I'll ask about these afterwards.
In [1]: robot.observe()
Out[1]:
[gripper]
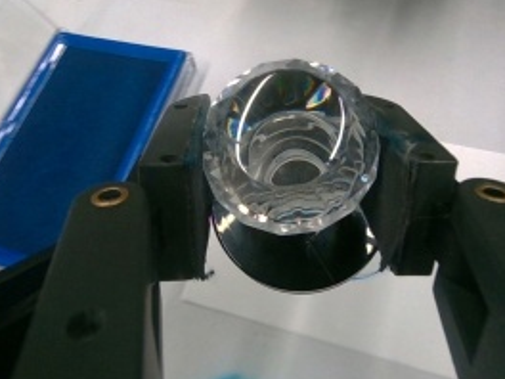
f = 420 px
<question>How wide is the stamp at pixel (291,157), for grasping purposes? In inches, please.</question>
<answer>1.5</answer>
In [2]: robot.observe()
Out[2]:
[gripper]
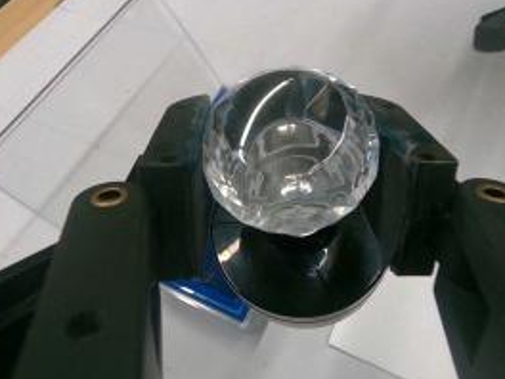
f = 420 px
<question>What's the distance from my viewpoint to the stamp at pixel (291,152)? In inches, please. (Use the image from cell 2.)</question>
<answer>3.9</answer>
